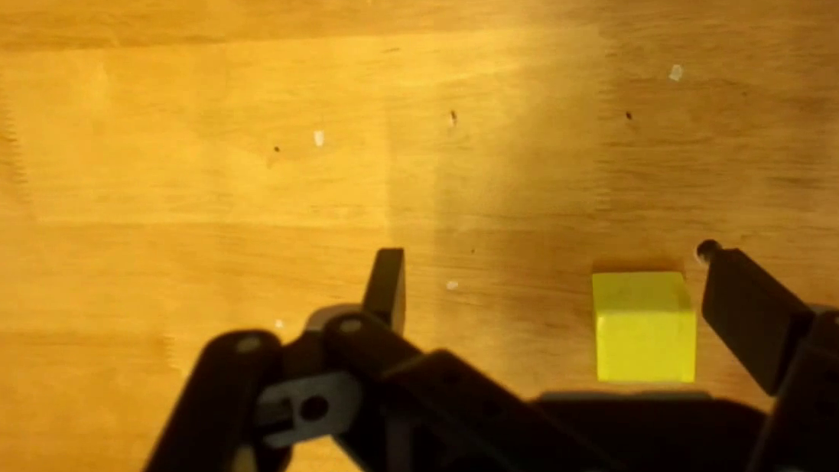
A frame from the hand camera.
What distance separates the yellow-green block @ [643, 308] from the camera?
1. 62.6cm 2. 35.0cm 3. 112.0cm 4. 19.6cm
4
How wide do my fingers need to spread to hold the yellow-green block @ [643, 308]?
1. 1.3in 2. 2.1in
1
